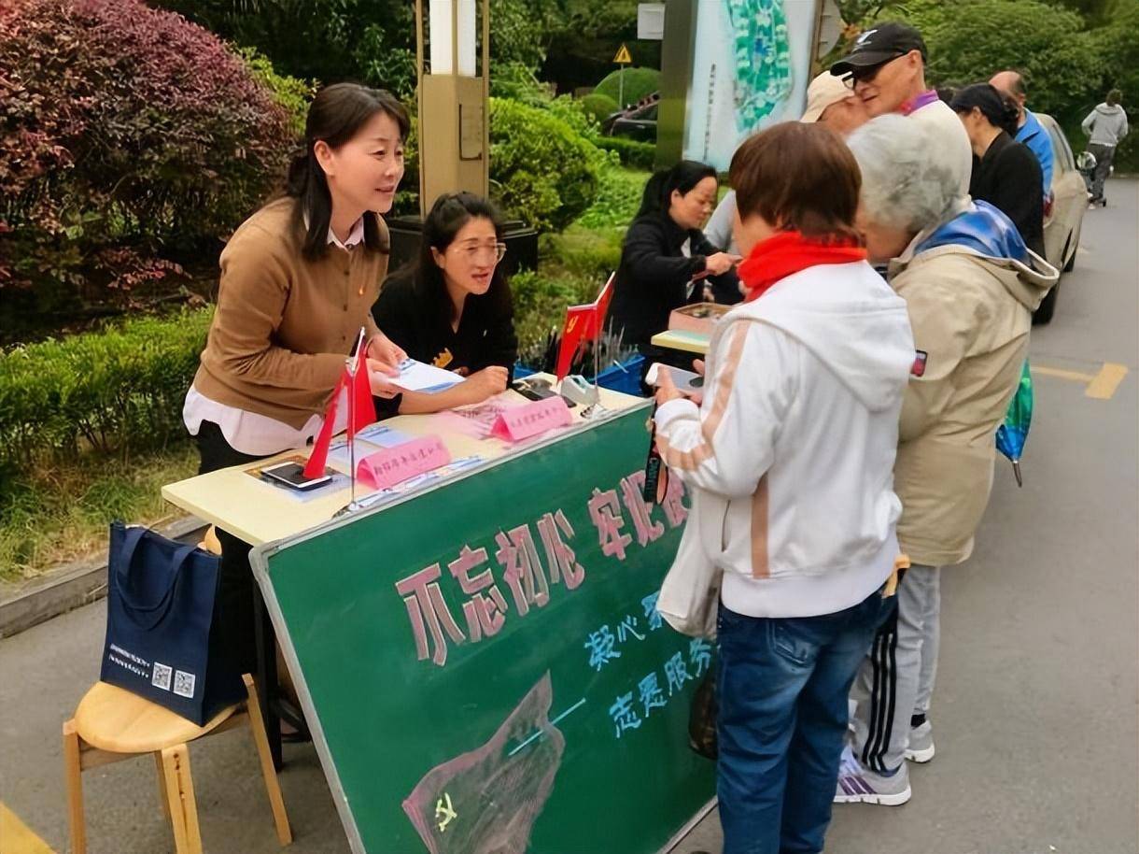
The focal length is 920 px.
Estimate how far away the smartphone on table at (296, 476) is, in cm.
214.8
